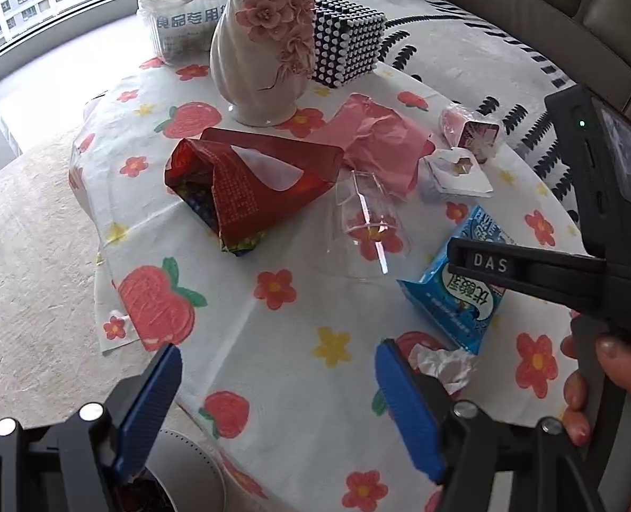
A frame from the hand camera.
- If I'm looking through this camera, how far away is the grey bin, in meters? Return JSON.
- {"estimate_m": 0.257}
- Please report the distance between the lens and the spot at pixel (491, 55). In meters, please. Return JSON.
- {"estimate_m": 0.553}
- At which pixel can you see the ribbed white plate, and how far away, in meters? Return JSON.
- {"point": null, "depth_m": null}
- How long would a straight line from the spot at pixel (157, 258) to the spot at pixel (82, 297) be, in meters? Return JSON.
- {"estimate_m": 0.538}
